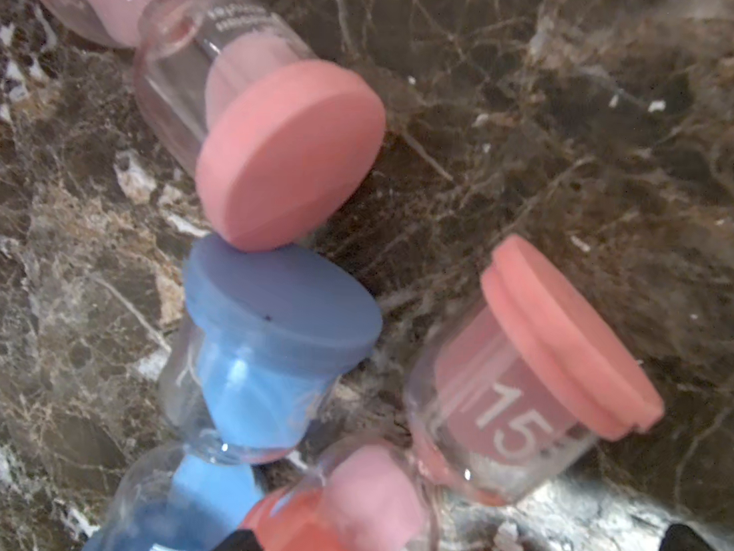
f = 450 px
(1) Compared to the spot at pixel (552, 249), how much farther from the lens is the spot at pixel (67, 100) in cm? Format: JSON
Solution: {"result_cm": 6.5}
(2) Compared to the spot at pixel (502, 399), how much farther from the lens is the spot at pixel (223, 390) in cm? Format: JSON
Solution: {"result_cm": 3.0}
(3) I'm checking: the spot at pixel (301, 137) further than 4 cm from the camera? Format: JSON
Solution: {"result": true}
(4) Would the spot at pixel (516, 220) be more than 5 cm from the camera in this shot? Format: JSON
Solution: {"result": true}
(5) Not the pixel distance, the real one: how far is the spot at pixel (67, 100) from the spot at pixel (552, 249) in cm? Format: JSON
Solution: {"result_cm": 15.9}
(6) The spot at pixel (686, 340) and the spot at pixel (516, 220): distance in cm? Format: JSON
Solution: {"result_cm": 4.8}
